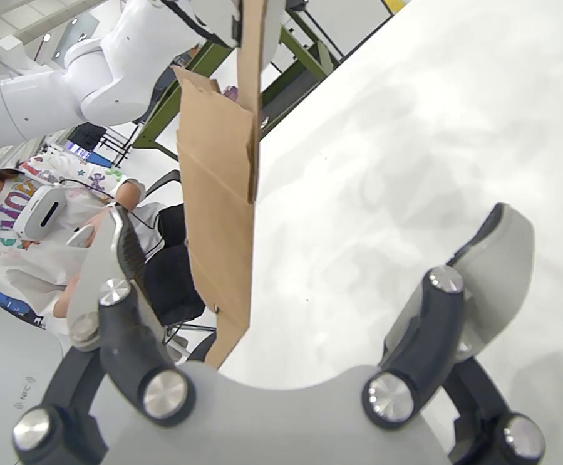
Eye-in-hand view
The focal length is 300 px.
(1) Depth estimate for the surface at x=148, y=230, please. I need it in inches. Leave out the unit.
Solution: 37.2
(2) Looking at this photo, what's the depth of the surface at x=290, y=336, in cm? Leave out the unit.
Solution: 37.4
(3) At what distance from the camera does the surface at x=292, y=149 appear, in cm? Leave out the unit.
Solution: 55.1
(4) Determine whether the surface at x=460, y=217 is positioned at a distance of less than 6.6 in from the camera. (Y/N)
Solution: N
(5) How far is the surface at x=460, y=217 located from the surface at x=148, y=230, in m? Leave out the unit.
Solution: 0.897
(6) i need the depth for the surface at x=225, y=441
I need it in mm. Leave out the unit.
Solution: 57
